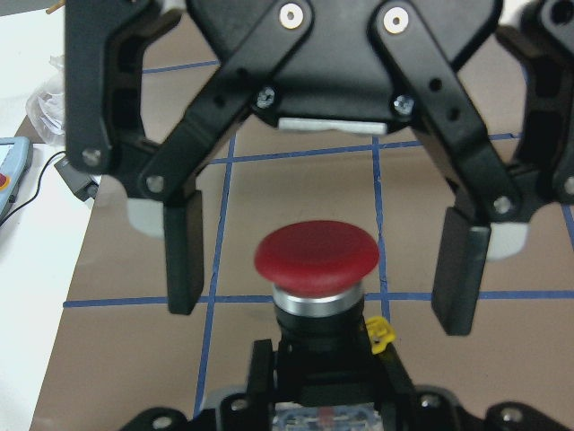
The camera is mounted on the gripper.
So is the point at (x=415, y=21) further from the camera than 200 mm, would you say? No
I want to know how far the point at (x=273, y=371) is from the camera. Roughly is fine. That's 14 cm.
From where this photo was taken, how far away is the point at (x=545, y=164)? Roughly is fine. Maybe 12 cm.
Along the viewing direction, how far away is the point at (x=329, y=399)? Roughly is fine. That's 13 cm.
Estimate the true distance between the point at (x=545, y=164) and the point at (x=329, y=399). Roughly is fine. Somewhere around 10 cm.
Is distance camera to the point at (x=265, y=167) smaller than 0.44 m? No
